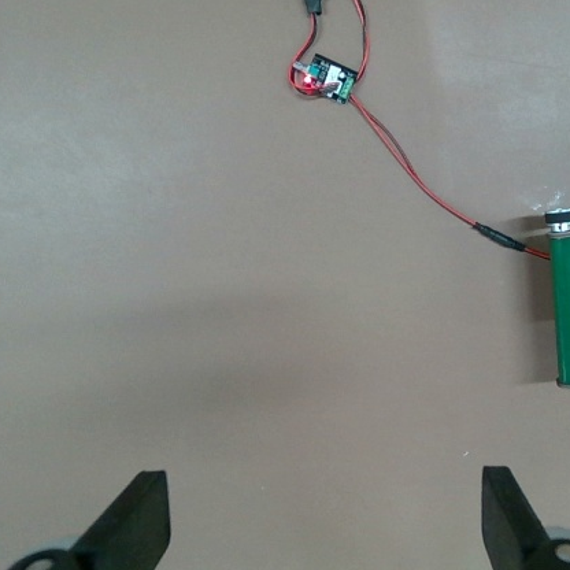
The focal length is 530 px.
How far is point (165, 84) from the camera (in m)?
0.563
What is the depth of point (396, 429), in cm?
62.2
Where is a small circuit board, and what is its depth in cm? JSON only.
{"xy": [328, 74], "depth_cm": 54.4}
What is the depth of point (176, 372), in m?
0.620
